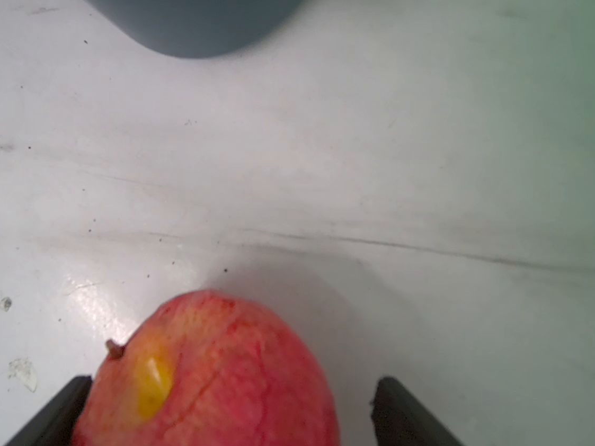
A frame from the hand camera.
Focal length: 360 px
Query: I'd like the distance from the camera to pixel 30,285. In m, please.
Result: Somewhere near 0.116 m.
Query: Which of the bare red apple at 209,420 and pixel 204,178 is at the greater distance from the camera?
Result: Pixel 204,178, I'd say.
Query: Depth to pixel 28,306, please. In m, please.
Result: It's roughly 0.116 m from the lens.
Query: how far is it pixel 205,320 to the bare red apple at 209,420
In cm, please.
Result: Just about 1.9 cm.
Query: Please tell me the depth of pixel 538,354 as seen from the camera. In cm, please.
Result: Pixel 538,354 sits about 11.3 cm away.
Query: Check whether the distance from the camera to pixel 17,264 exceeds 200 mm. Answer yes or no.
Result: no
